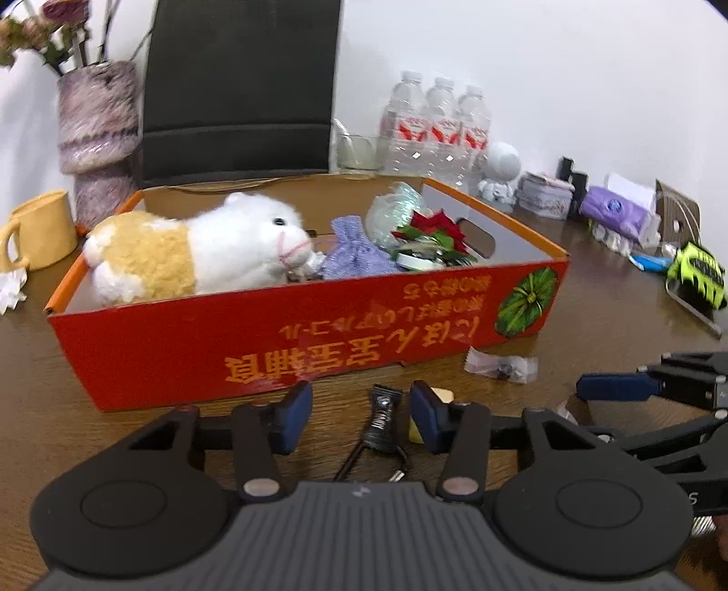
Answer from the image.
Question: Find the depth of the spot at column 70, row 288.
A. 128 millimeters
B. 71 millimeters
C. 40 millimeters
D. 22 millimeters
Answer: A

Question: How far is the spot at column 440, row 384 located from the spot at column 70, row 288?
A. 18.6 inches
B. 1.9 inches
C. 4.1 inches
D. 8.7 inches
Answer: D

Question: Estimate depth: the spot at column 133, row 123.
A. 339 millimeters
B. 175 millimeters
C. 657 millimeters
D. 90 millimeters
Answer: A

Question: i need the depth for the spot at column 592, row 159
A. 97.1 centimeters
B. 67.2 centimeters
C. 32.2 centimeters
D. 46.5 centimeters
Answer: B

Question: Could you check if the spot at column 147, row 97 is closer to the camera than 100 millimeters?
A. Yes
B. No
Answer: B

